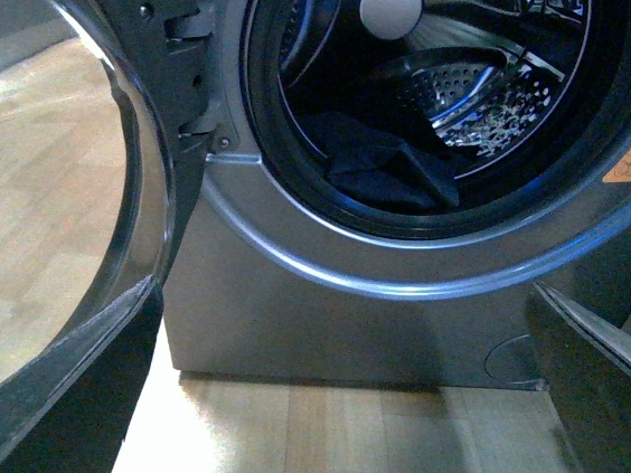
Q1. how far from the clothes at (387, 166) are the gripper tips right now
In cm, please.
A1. 41.2 cm

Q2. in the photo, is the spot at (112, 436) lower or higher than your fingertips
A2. lower

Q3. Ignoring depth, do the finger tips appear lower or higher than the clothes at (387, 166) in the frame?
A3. lower

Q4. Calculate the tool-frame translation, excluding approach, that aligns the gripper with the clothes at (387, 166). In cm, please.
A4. 9.1 cm right, 13.9 cm down

